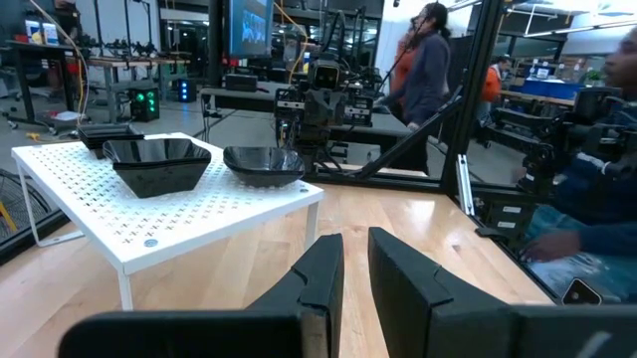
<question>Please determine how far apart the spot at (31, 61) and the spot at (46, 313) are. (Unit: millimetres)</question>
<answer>4195 mm.</answer>
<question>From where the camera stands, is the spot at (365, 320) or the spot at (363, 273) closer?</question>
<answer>The spot at (365, 320).</answer>
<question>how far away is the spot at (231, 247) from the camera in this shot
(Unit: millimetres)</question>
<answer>483 mm.</answer>
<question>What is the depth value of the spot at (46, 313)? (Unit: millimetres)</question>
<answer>334 mm.</answer>
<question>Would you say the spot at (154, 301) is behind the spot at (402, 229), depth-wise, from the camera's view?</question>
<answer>No.</answer>
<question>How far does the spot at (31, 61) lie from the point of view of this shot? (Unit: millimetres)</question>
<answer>3260 mm.</answer>
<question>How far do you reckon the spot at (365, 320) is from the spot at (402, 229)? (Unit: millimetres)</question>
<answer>262 mm.</answer>
